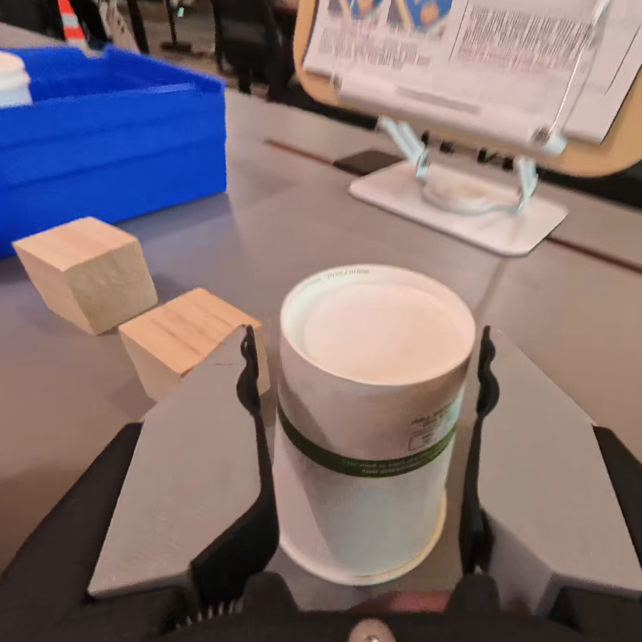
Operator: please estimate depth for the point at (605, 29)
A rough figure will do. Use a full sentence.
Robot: The range from the camera to the point at (605, 29) is 11 inches.
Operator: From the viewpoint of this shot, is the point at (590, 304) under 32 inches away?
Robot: yes
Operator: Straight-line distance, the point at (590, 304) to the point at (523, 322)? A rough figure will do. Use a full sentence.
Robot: The 3D distance between the point at (590, 304) and the point at (523, 322) comes to 3 inches.
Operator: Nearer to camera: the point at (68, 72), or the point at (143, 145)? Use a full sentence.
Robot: Between the point at (68, 72) and the point at (143, 145), the one closer to the camera is the point at (143, 145).
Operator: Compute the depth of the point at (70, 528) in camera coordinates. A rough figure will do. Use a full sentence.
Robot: The point at (70, 528) is at a depth of 3 inches.
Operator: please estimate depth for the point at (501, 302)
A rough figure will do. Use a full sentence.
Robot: The scene depth at the point at (501, 302) is 13 inches.
